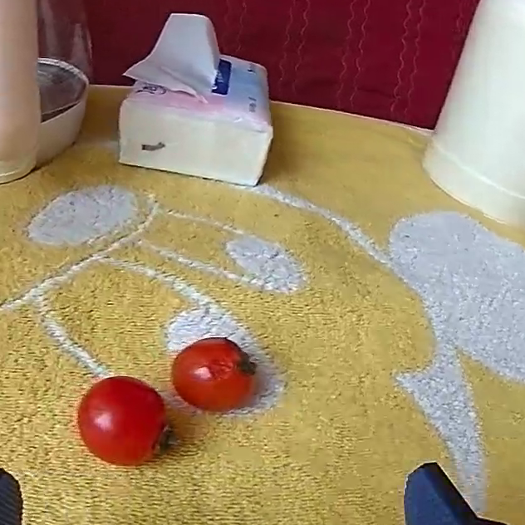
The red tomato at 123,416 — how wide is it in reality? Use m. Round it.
approx. 0.03 meters
